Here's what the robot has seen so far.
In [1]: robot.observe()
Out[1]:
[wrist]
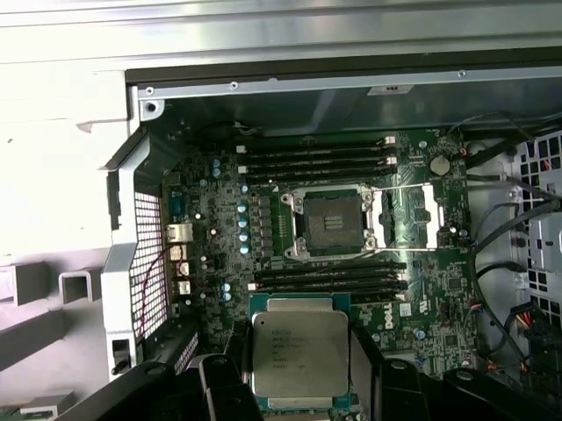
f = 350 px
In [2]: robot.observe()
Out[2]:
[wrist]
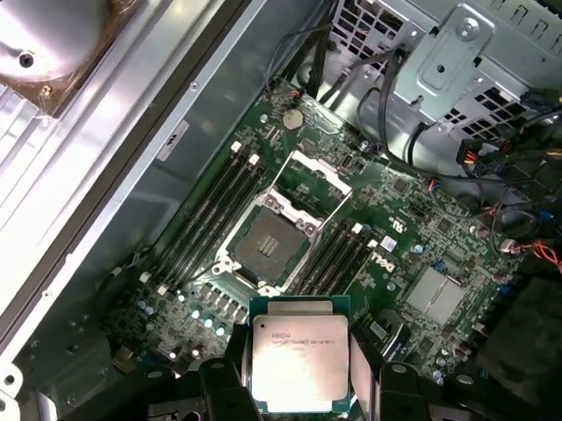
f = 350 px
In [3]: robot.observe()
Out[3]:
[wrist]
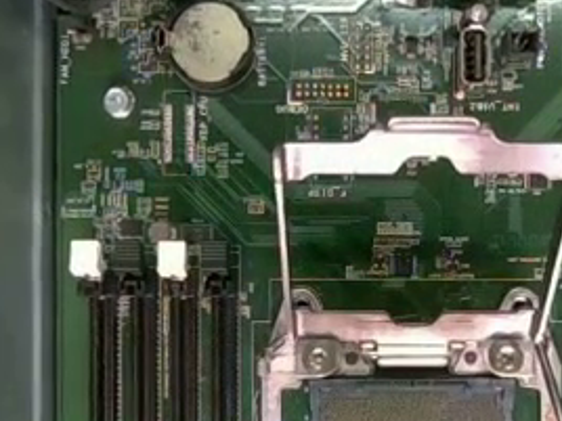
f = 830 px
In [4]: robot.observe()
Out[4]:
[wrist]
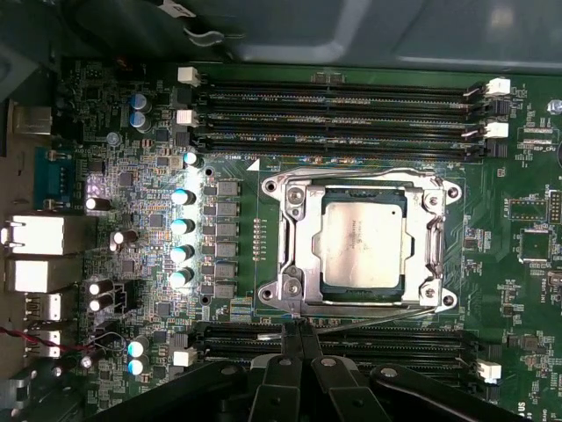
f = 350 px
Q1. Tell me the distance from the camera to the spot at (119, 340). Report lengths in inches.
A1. 7.1 in

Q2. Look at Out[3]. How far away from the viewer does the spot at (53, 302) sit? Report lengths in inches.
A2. 8.4 in

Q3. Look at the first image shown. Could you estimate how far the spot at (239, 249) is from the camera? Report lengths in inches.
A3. 13.8 in

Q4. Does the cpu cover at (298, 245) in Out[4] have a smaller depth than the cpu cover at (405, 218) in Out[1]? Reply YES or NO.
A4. YES

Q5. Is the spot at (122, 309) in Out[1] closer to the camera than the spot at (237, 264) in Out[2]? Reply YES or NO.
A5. YES

